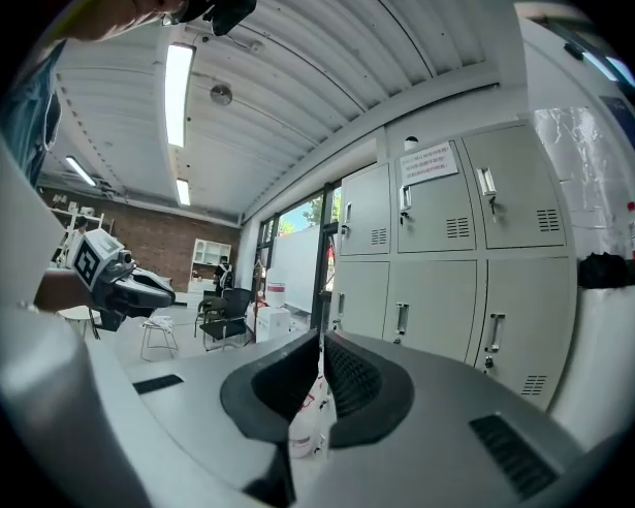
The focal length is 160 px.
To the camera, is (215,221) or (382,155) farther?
(215,221)

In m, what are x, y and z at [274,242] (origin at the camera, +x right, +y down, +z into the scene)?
(-0.983, -0.268, 3.466)

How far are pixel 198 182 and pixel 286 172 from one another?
6.786 feet

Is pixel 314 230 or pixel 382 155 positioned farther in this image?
pixel 314 230

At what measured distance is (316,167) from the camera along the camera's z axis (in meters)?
1.98

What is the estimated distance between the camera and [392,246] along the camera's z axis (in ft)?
1.88

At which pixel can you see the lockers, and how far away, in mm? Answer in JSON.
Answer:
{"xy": [442, 264], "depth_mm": 423}

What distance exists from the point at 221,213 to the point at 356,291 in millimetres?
5204

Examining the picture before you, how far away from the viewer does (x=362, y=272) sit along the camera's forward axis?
2.182ft

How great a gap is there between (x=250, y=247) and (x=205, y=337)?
2492 mm

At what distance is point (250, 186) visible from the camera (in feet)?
9.86

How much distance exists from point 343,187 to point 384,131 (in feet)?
3.29

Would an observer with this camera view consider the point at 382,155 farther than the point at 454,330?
Yes

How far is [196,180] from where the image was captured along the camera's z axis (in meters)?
2.67

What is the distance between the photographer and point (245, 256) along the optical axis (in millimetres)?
4019

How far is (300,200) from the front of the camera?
2.78 m

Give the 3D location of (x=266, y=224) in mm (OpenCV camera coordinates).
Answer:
(-1394, -808, 4151)

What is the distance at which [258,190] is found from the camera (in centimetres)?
318.8
